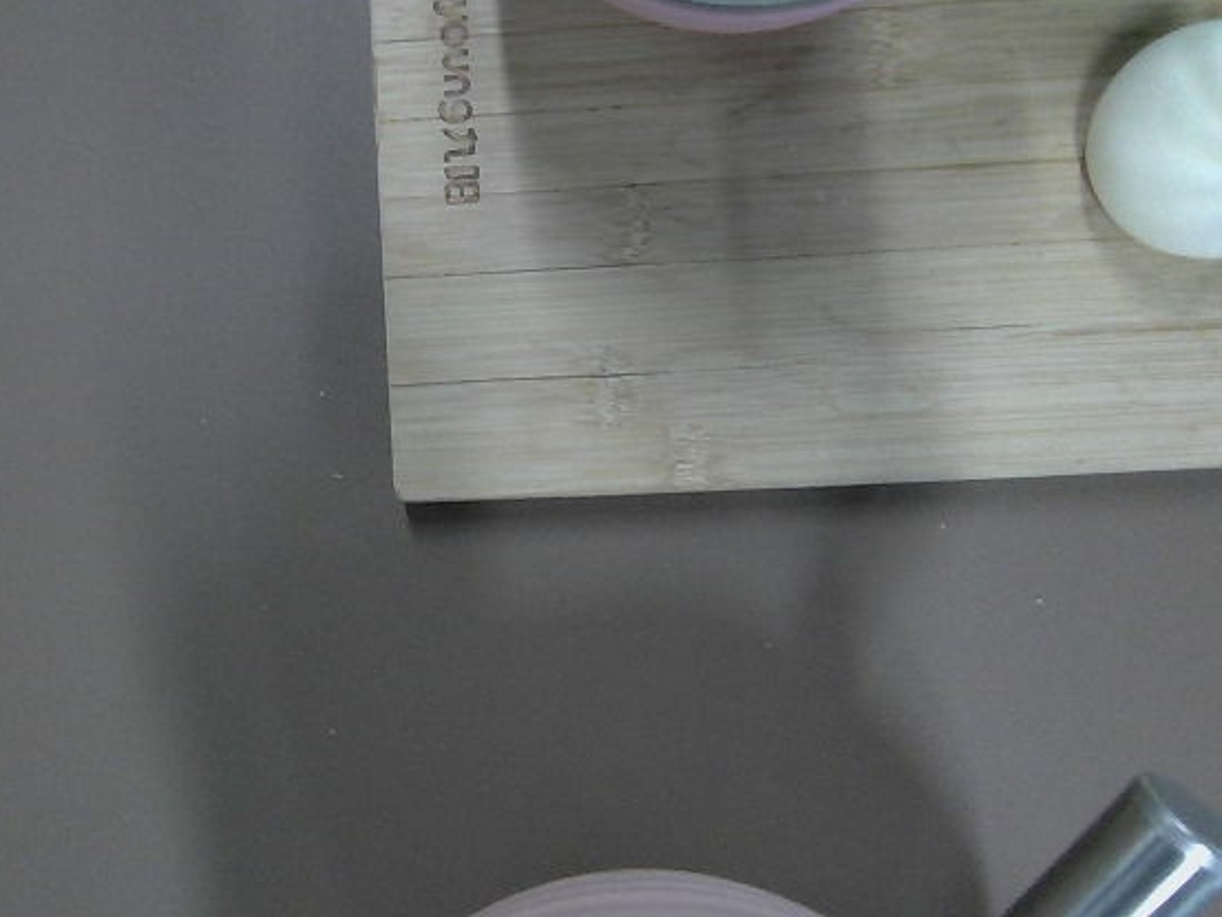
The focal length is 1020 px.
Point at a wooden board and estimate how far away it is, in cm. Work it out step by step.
Location: (812, 255)
Endpoints: (381, 178), (1083, 178)
Span in pixels = 1083 - 381 = 702 px
Real span ≈ 19.5 cm
Distance = focal length · real span / span in pixels = 1020 · 19.5 / 702 = 28.3 cm
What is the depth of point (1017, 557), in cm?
29.0
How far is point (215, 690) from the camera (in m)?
0.312
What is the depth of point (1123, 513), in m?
0.288
